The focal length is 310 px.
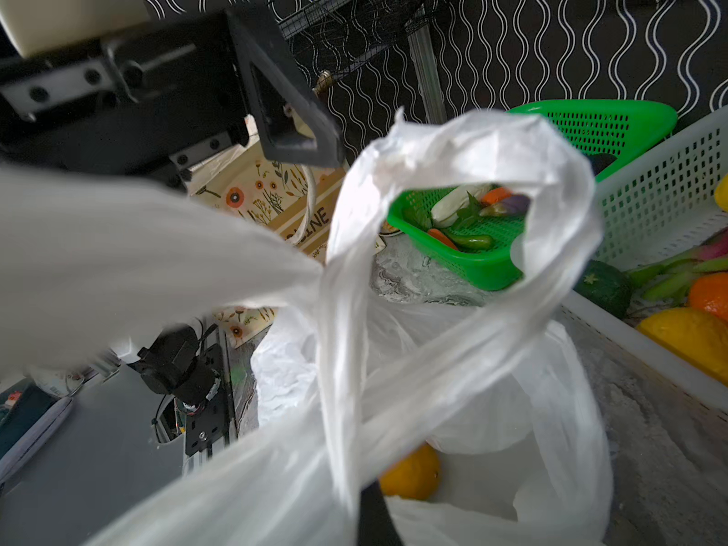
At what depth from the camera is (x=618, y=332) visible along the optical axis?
26.2cm

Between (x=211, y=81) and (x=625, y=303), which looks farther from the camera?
(x=625, y=303)

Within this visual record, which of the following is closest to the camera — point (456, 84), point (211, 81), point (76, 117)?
point (76, 117)

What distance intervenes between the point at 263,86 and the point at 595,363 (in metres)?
0.402

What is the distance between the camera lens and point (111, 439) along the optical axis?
1.766ft

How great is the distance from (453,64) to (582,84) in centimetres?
29.4

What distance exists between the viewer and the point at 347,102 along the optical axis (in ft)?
2.395

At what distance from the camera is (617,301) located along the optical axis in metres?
0.335

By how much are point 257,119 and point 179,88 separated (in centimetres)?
3.6

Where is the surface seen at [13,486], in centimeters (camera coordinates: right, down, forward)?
(-67.4, 38.6, 54.6)

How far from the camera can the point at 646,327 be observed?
28.6 centimetres

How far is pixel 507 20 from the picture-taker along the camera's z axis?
56.9 cm

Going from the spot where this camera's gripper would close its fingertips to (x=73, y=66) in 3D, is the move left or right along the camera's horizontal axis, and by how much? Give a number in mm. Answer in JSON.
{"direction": "left", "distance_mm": 97}

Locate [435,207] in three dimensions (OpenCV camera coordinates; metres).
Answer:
(0.129, -0.115, 0.580)

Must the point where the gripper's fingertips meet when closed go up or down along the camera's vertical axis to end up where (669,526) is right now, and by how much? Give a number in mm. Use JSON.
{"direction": "down", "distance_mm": 133}

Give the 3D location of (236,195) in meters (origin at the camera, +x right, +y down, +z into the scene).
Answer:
(-0.200, -0.113, 0.457)

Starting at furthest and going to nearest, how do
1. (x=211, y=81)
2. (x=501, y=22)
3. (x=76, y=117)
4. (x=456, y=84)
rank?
(x=456, y=84) → (x=501, y=22) → (x=211, y=81) → (x=76, y=117)

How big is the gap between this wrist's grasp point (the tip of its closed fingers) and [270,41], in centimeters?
14.4

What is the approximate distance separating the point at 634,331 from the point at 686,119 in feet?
1.246

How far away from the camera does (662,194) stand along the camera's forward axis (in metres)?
0.396

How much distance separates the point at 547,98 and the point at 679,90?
0.187 meters

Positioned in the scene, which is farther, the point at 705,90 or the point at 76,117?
the point at 705,90

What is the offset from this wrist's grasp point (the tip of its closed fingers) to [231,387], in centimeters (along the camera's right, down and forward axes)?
(-22.4, 13.8, 42.5)

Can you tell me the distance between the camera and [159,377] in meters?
0.421

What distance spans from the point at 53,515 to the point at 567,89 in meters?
1.090

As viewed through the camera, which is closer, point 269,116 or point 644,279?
point 269,116

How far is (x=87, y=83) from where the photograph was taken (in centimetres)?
10.7
